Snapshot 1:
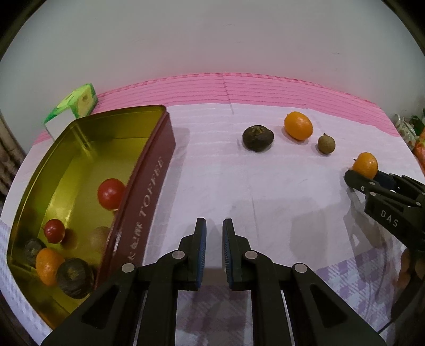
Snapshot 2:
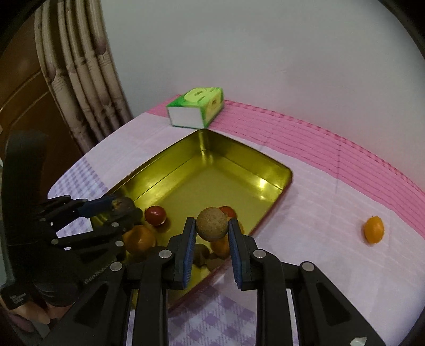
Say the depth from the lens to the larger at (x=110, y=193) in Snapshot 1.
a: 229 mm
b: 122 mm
b
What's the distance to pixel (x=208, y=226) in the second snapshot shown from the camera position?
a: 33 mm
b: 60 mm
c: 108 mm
c
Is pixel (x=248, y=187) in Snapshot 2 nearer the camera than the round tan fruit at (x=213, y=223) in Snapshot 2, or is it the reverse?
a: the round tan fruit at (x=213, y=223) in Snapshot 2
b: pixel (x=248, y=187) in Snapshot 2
a
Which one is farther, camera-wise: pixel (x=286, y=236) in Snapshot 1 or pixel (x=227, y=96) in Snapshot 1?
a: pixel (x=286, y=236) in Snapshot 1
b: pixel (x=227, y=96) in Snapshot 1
b
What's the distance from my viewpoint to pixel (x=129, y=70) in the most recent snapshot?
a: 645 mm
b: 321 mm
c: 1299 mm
a
